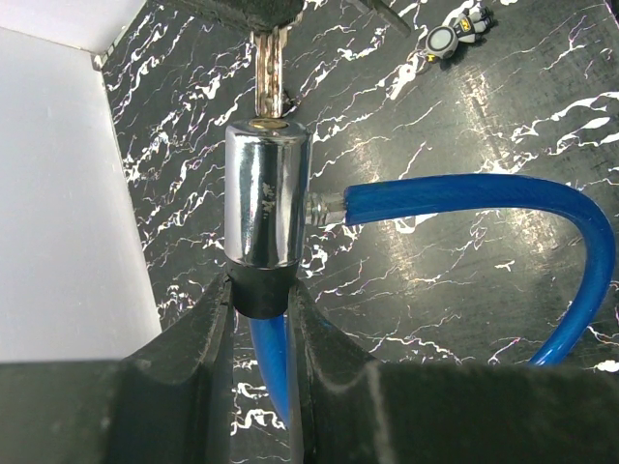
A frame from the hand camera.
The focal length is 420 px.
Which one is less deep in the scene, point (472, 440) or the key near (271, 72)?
point (472, 440)

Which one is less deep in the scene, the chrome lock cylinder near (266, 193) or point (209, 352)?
point (209, 352)

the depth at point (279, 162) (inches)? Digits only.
4.3

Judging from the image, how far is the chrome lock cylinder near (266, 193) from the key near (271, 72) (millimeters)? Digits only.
34

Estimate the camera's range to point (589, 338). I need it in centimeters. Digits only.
34.4

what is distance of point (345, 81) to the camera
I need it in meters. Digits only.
0.466

